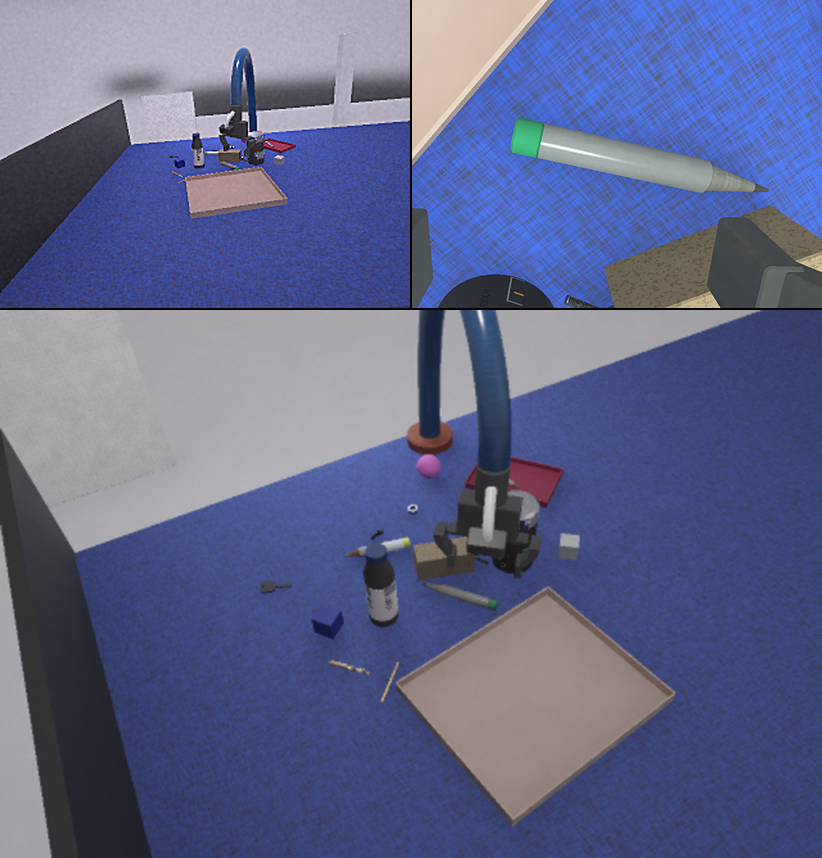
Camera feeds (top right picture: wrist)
At what distance from the camera does the box appear?
A: 53.0cm B: 16.0cm C: 29.2cm D: 96.4cm
Answer: B
find the forward offset of the marker from the fingertips along the tool axis
A: 8.3cm B: 4.8cm
Answer: B
Compared with the jaws, is the box on the left or the right?
A: left B: right
Answer: B
Align with the marker: left or right?
A: left B: right
Answer: B
